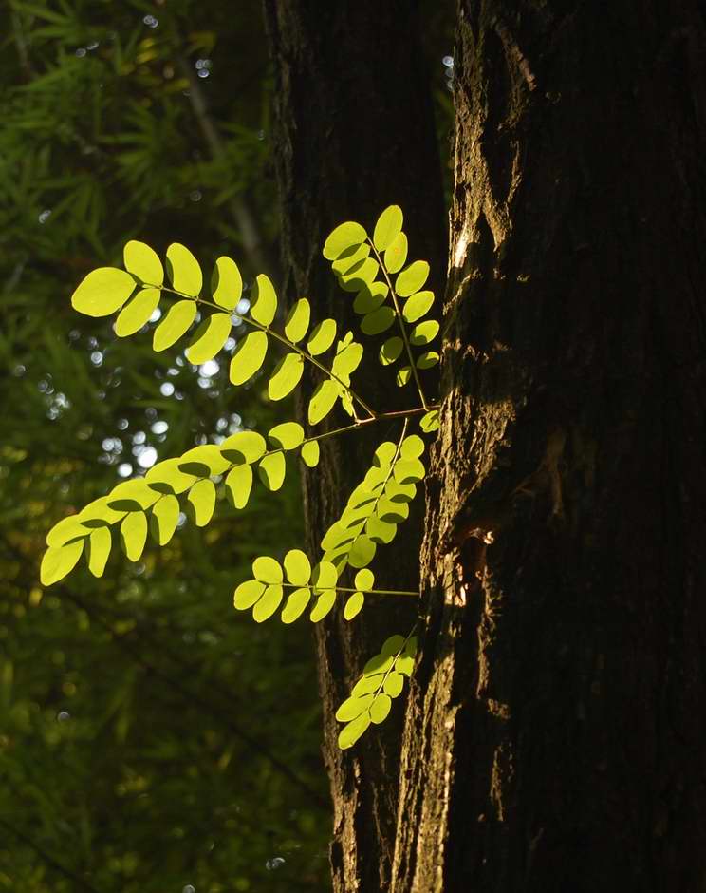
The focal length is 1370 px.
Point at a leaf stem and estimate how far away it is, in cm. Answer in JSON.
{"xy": [400, 325], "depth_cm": 87.6}
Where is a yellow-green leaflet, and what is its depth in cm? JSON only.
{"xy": [102, 292], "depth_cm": 80.5}
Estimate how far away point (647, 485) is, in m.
0.738
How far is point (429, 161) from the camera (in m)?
1.044
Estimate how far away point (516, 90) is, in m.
0.807
